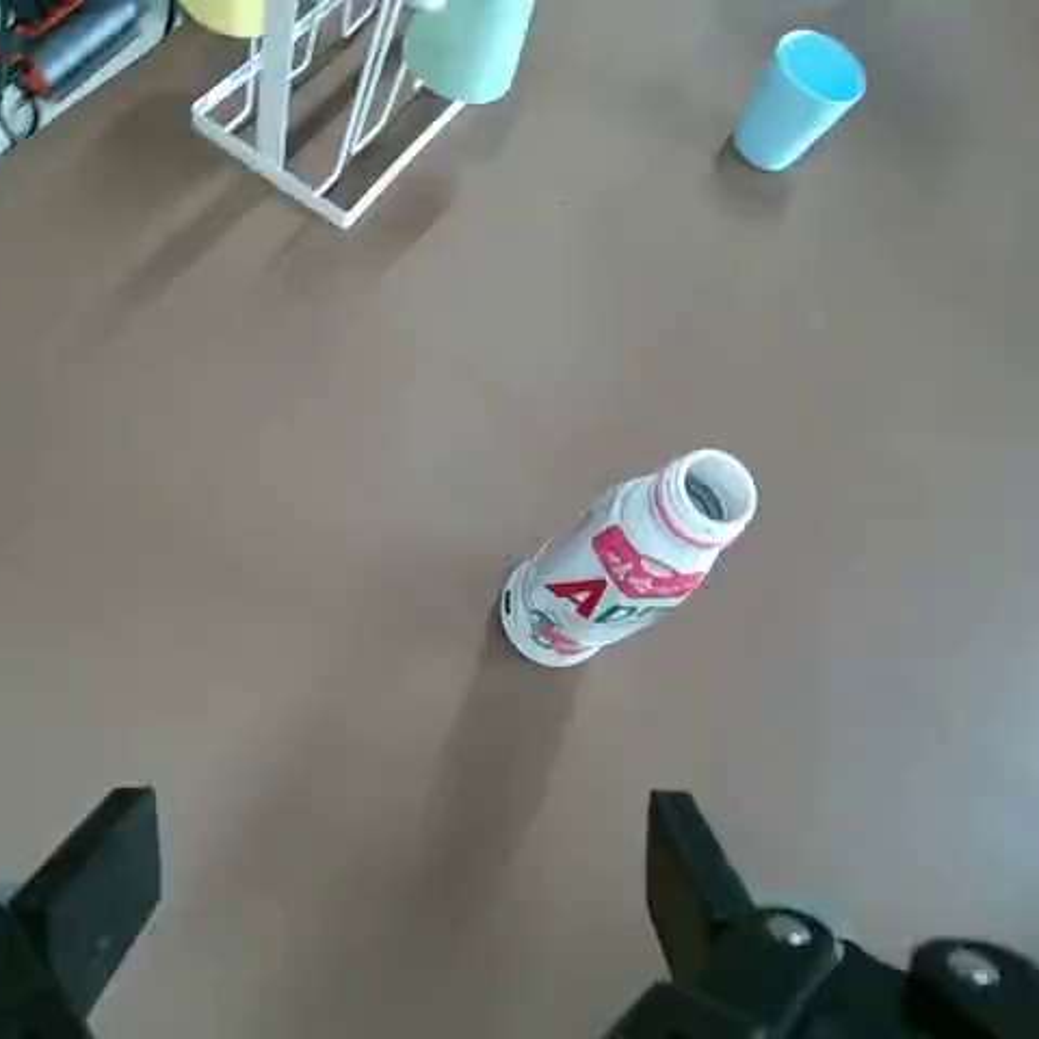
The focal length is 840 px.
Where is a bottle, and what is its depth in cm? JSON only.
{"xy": [626, 566], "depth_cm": 37.2}
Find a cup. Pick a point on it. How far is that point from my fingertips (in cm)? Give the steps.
Where the fingertips would meet: pixel (409, 804), depth: about 15.6 cm
Cup: pixel (797, 96), depth: about 64.3 cm
Forward = object depth - fingertip depth = 64.3 - 15.6 = 48.7 cm
Right of the fingertips: about 27.4 cm
Down from the fingertips: about -38.7 cm
Straight-line distance = sqrt(forward^2 + right^2 + down^2) = sqrt(48.7^2 + 27.4^2 + (-38.7)^2) = 68.0 cm
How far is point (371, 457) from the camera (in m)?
0.525
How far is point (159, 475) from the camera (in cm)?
48.7
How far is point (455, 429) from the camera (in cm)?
54.8
